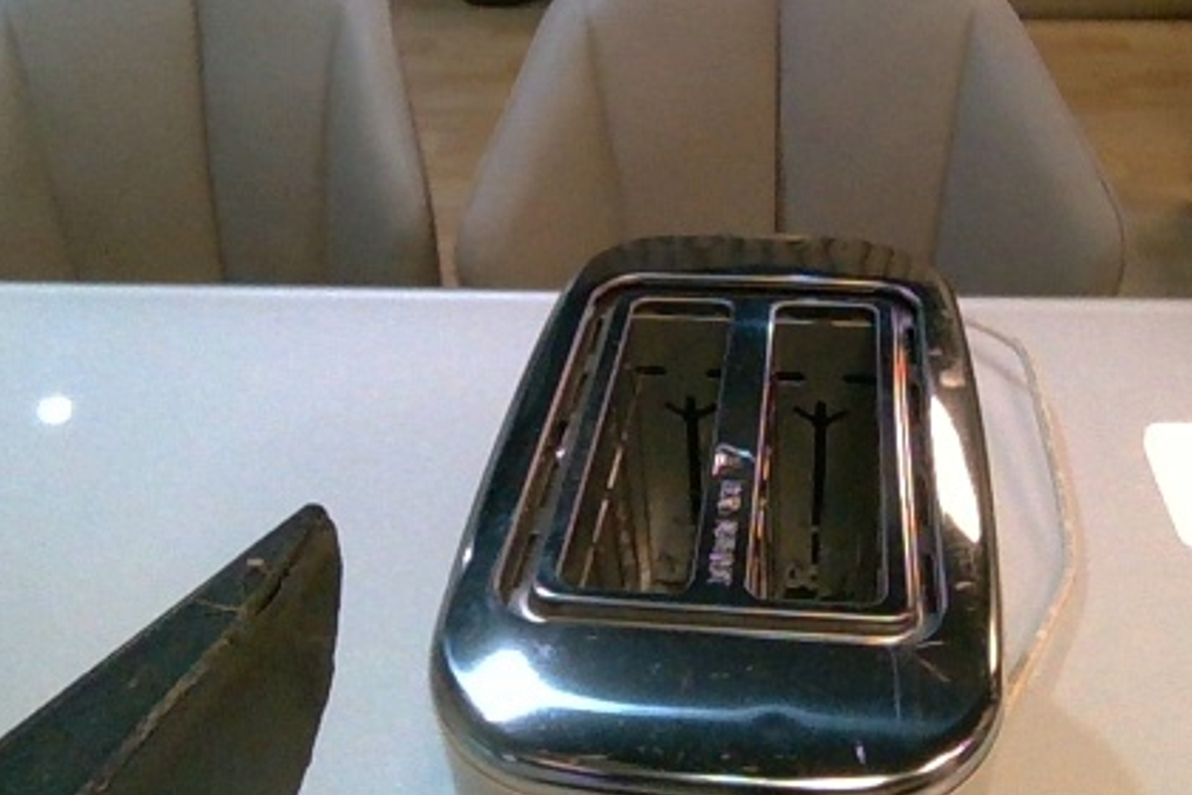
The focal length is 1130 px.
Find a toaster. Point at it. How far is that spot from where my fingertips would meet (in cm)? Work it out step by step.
Where the fingertips would meet: pixel (797, 553), depth ≈ 10.0 cm
Toaster: pixel (719, 640), depth ≈ 28.2 cm
Ahead = object depth - fingertip depth = 28.2 - 10.0 = 18.2 cm
Right of the fingertips ≈ -0.5 cm
Down from the fingertips ≈ 6.3 cm
Distance = sqrt(ahead^2 + right^2 + down^2) = sqrt(18.2^2 + (-0.5)^2 + 6.3^2) = 19.3 cm
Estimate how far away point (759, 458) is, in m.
0.340
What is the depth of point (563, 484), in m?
0.338
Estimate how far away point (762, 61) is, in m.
0.903
